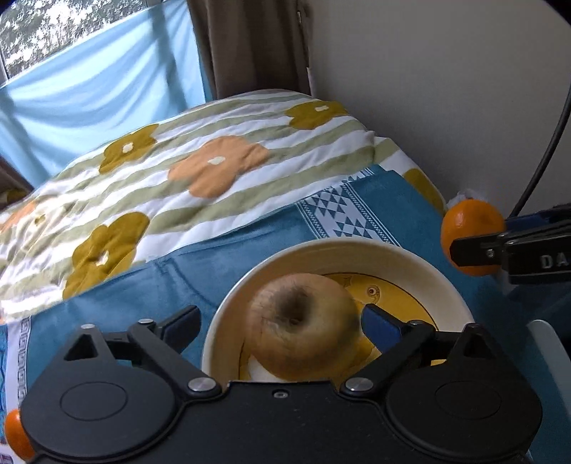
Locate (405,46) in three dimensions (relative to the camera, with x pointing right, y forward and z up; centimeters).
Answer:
(39.6, 59.3, 63.5)

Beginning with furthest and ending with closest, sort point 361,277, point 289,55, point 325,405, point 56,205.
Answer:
point 289,55
point 56,205
point 361,277
point 325,405

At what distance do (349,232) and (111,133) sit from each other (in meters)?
1.446

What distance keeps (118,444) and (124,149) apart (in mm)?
1113

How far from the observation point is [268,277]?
21.4 cm

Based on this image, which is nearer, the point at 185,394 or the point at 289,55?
the point at 185,394

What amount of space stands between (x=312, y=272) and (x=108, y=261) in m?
0.543

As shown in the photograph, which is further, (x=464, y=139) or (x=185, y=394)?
(x=464, y=139)

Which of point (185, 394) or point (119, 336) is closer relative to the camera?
point (185, 394)

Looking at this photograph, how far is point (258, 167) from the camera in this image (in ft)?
2.280

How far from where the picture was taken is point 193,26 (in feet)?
2.915

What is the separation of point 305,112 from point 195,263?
79.9 centimetres

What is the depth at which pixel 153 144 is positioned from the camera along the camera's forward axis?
2.803 ft

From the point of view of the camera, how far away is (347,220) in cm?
28.1

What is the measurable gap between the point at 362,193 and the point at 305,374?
8.82 inches

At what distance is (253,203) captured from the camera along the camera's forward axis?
0.616m

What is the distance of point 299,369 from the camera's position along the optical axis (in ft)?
0.457

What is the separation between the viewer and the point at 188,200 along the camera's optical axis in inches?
25.11

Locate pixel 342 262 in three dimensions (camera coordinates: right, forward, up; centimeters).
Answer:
(5.3, 22.7, -1.3)

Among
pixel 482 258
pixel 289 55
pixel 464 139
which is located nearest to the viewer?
pixel 482 258

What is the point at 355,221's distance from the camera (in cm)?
27.8

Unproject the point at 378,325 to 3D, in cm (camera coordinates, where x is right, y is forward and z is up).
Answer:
(4.7, 11.8, -3.8)

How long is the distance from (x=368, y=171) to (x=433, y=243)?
0.440 ft
